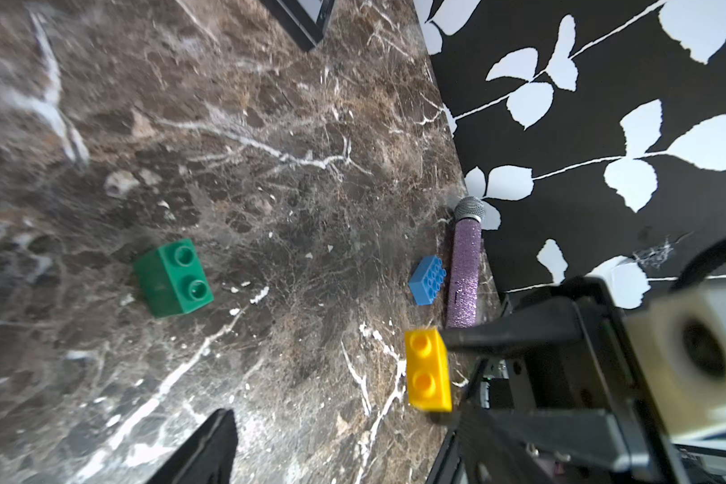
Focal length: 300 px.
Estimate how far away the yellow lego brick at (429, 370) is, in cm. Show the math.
Actual span ≈ 1.9 cm
Opposite edges: (407, 372), (447, 369)
Apparent span = sqrt((447 - 407)^2 + (372 - 369)^2) = 40 px
Depth = focal length * actual span / apparent span = 300 * 1.9 / 40 = 14.2 cm
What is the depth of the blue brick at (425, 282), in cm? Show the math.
Actual span ≈ 6.6 cm
Opposite edges: (415, 301), (439, 258)
Apparent span = sqrt((439 - 415)^2 + (301 - 258)^2) = 49 px
Depth = focal length * actual span / apparent span = 300 * 6.6 / 49 = 40.4 cm
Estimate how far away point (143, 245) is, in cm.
16.6
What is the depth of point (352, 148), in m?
0.341
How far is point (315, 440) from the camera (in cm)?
22.7
